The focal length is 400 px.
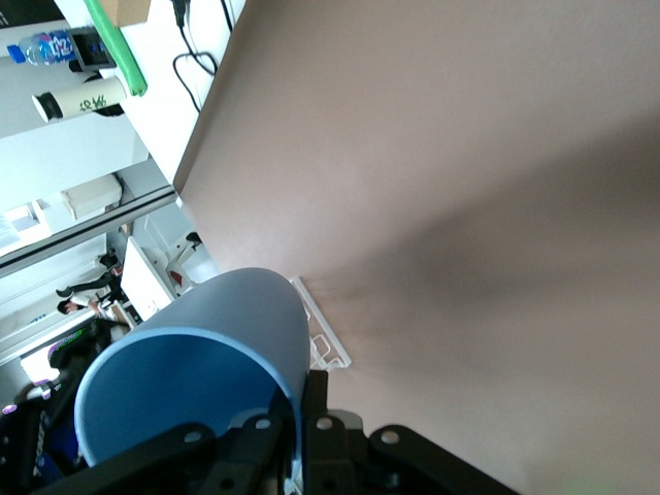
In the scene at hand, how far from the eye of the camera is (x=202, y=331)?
0.13 m

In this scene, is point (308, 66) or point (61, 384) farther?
point (308, 66)

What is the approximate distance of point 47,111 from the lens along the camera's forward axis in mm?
1020

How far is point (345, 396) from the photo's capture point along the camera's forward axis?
1.01m

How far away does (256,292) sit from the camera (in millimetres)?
165

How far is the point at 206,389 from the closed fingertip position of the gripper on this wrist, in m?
0.06

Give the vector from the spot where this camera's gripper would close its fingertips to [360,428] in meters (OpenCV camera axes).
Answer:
(0.020, -0.003, -0.038)

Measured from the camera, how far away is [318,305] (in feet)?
2.90

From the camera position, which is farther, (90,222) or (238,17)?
(90,222)

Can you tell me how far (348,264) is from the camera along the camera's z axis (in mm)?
715

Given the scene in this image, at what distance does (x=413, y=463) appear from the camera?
0.323ft

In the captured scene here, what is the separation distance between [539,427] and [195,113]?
0.86 m

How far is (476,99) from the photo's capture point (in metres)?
0.40

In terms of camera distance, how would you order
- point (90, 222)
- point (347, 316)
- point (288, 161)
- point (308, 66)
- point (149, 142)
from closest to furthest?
point (308, 66)
point (288, 161)
point (347, 316)
point (90, 222)
point (149, 142)

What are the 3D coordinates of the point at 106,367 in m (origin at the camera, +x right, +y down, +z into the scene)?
(-0.078, 0.041, 0.137)

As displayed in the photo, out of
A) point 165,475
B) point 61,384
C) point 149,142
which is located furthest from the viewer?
point 149,142

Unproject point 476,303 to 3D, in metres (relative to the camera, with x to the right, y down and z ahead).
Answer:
(0.194, 0.073, 0.534)

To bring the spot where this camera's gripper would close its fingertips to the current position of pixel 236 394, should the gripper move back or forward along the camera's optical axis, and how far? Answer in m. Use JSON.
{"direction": "forward", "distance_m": 0.040}

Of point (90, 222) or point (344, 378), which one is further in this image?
point (90, 222)

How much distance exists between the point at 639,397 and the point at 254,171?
69.1 cm

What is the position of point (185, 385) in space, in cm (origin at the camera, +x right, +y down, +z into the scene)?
(-7.0, 6.5, 18.9)

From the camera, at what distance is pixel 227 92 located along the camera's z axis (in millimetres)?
730

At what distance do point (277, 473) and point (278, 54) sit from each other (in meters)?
0.59

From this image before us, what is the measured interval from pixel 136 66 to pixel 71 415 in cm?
92.5

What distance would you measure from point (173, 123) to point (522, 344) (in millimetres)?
890

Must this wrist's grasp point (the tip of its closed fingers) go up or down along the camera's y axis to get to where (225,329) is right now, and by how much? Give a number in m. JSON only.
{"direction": "up", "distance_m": 0.034}

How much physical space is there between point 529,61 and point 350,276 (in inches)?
18.15
